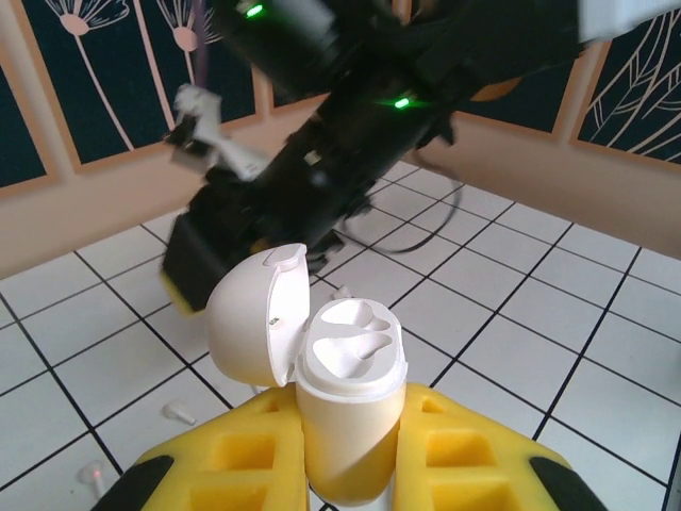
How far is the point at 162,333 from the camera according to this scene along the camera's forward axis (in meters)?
0.473

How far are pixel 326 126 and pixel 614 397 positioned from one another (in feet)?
1.305

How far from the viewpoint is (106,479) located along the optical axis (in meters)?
0.341

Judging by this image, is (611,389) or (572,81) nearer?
(611,389)

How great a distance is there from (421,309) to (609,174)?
43.2 centimetres

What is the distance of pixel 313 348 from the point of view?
0.081 m

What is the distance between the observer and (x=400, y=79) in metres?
0.214

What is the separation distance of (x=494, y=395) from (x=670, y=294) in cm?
32.4

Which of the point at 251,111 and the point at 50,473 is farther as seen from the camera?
the point at 251,111

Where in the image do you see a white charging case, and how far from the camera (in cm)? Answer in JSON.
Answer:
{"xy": [351, 395], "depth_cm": 7.1}

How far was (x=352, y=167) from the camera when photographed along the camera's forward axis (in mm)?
235

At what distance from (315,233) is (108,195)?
0.487 m

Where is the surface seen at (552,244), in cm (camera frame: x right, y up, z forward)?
(32.7, 2.1, 63.8)

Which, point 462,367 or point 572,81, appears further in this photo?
point 572,81

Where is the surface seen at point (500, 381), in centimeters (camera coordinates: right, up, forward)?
(16.6, -12.7, 43.0)

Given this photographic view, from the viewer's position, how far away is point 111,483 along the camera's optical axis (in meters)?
0.339

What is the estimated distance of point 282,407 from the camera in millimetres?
77

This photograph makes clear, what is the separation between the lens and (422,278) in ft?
1.850
